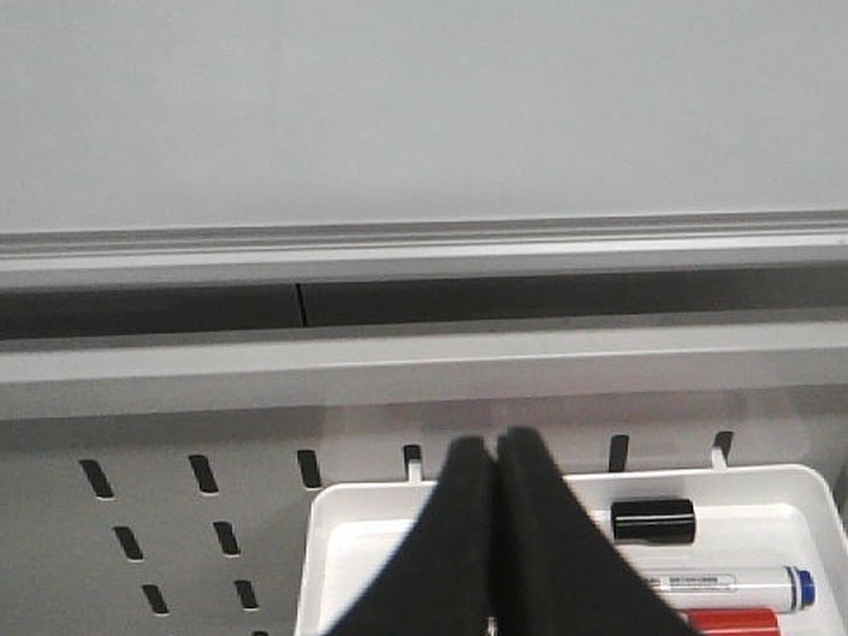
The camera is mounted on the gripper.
Which half of the photo, right or left, would you crop off to get rid of the part of the whiteboard located at (270, 48)? -> left
If the whiteboard located at (270, 48) were knocked straight sideways toward the farther of the photo's left and right edges, which edge would it head for, right or left? -> right
